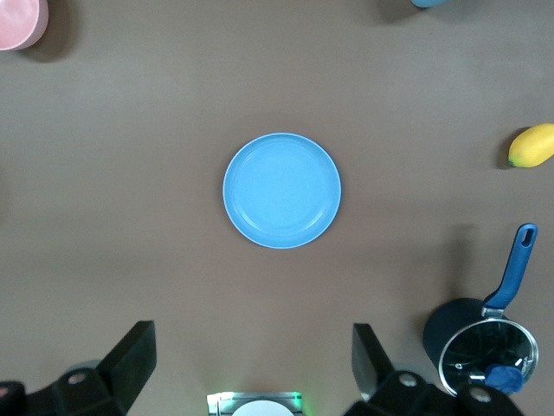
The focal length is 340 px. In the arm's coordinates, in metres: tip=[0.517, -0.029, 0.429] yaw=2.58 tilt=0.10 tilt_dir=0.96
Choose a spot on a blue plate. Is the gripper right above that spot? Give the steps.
Blue plate: at (282, 191)
Where the gripper would land: (271, 190)
Error right in the picture ~ 0.019 m
Error up in the picture ~ -0.001 m
Picture right, in the arm's axes = (cos(yaw), sin(yaw)) = (cos(2.58), sin(2.58)) = (-0.846, 0.533)
Picture up, in the arm's axes = (-sin(yaw), cos(yaw)) = (-0.533, -0.846)
Move = error right * picture right + error up * picture up = 0.019 * (-0.846, 0.533) + (-0.001) * (-0.533, -0.846) = (-0.016, 0.011) m
Goal = tip + move = (0.517, -0.029) + (-0.016, 0.011) = (0.501, -0.018) m
Length of the move = sqrt((-0.016)**2 + 0.011**2) = 0.019 m
Lined up (within 0.02 m)? 0.019 < 0.02, so yes
